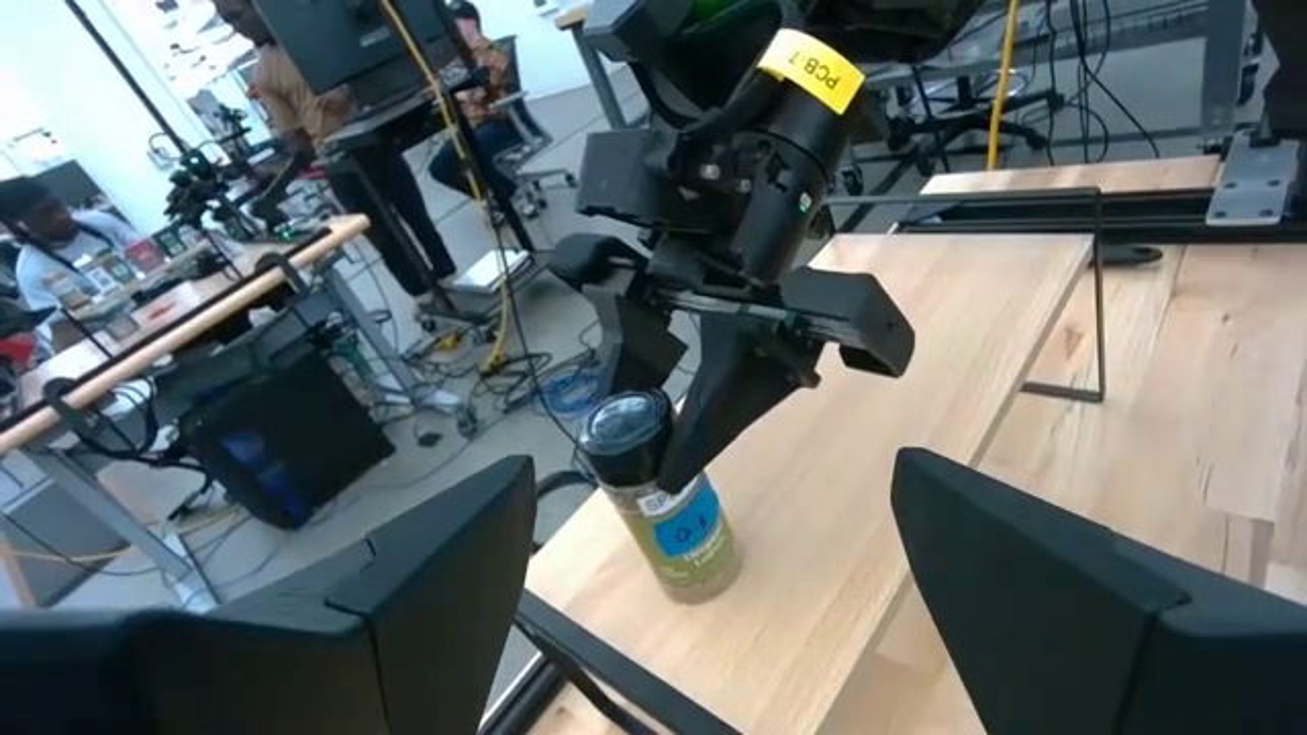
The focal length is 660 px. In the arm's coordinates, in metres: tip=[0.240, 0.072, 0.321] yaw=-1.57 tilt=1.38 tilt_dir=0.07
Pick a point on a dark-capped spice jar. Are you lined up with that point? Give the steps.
Dark-capped spice jar: at (664, 501)
Going straight down, the gripper lands: below the image
Gap right in the image ≈ -0.050 m
Gap up in the image ≈ 0.139 m
Image right, in the arm's axes = (cos(yaw), sin(yaw)) = (cos(-1.57), sin(-1.57)) = (0.001, -1.000)
Image up, in the arm's axes = (-sin(yaw), cos(yaw)) = (1.000, 0.001)
Move = gap right · image right + gap up · image up = -0.050 · (0.001, -1.000) + 0.139 · (1.000, 0.001) = (0.139, 0.050) m
Goal = tip + move = (0.240, 0.072) + (0.139, 0.050) = (0.379, 0.122) m
Distance to move = √(0.139² + 0.050²) = 0.148 m
Lined up (within 0.02 m)? 0.148 ≥ 0.02, so no
